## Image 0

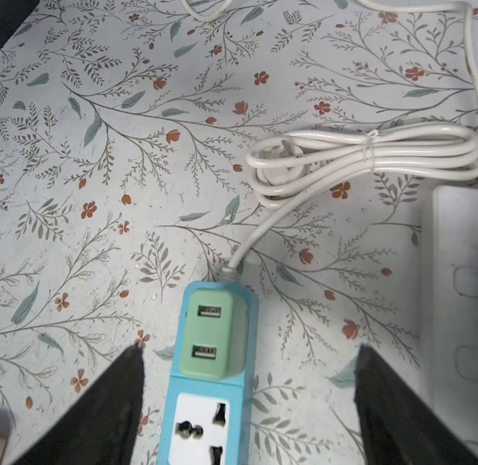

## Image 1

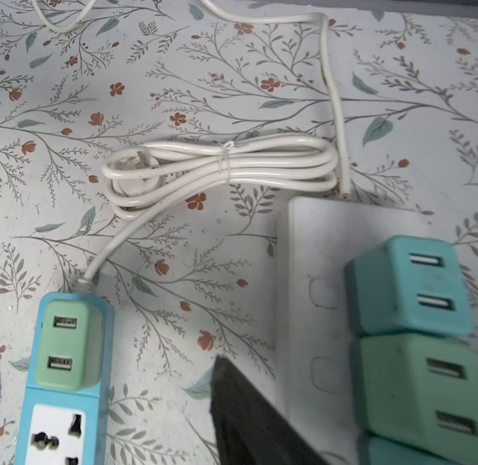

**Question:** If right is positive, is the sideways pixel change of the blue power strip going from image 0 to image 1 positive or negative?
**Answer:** negative

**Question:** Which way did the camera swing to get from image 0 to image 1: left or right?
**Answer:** right

